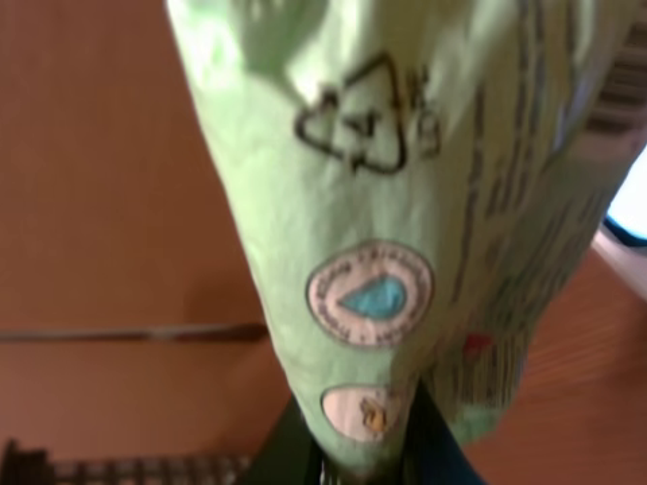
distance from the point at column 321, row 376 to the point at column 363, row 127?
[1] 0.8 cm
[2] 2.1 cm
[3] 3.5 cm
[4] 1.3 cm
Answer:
[3] 3.5 cm
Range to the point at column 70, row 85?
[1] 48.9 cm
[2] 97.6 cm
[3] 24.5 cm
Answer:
[3] 24.5 cm
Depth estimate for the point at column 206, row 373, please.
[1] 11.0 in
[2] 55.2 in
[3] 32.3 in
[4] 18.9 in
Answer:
[3] 32.3 in
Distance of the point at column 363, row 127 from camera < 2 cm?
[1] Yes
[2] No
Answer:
[2] No
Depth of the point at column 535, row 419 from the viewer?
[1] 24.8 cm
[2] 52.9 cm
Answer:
[1] 24.8 cm
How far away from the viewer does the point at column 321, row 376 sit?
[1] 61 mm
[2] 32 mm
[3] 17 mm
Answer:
[1] 61 mm
